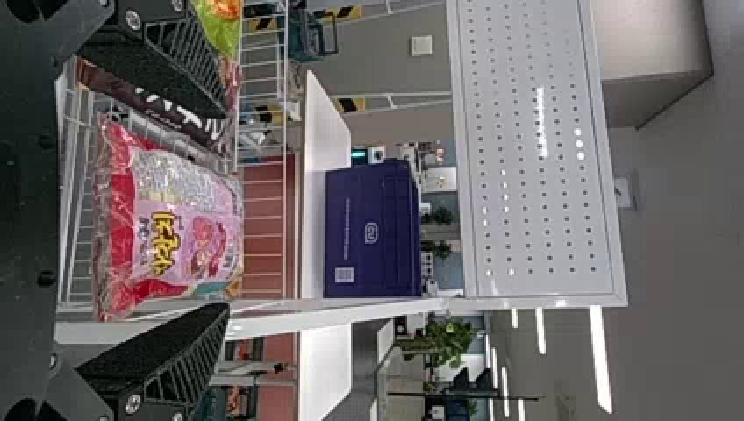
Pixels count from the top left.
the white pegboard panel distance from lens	494 millimeters
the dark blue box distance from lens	1344 millimeters
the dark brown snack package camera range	478 millimeters
